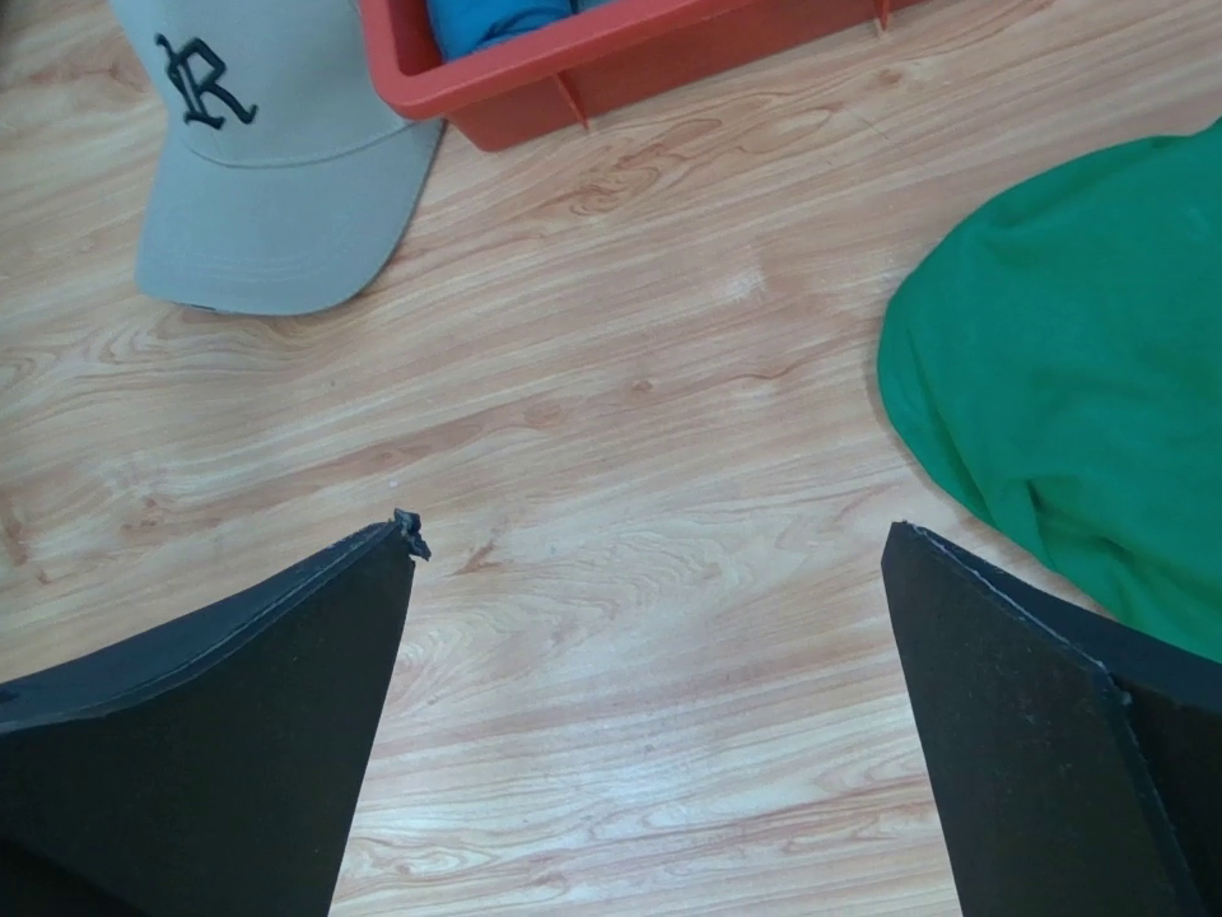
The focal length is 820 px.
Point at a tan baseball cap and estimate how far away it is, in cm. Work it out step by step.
Location: (274, 163)
Opposite edges: (159, 157), (434, 157)
Size in pixels = 434 - 159 = 275 px
Real size ~ 15.0 cm
Distance = focal length * real size / size in pixels = 820 * 15.0 / 275 = 44.7 cm
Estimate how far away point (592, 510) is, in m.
0.379
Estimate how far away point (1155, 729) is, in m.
0.070
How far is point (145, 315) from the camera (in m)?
0.459
